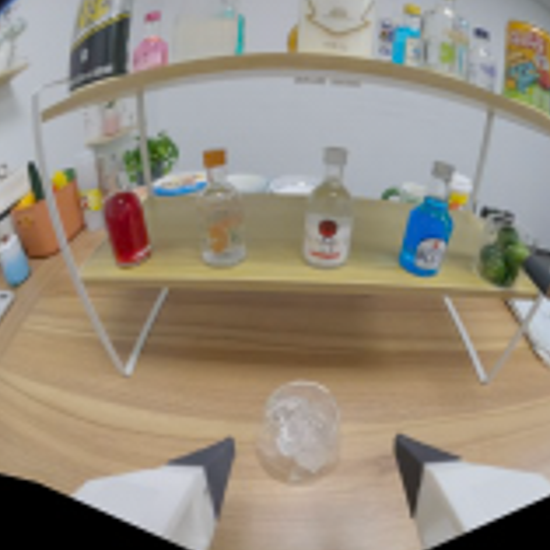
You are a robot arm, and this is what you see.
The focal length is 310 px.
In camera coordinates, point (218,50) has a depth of 6.4 inches.
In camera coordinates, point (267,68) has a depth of 6.1 inches.
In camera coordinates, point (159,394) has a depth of 13.1 inches.
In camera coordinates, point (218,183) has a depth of 9.0 inches.
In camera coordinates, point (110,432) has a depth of 11.1 inches.
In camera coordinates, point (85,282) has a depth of 10.3 inches.
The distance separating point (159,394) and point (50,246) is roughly 21.8 inches.
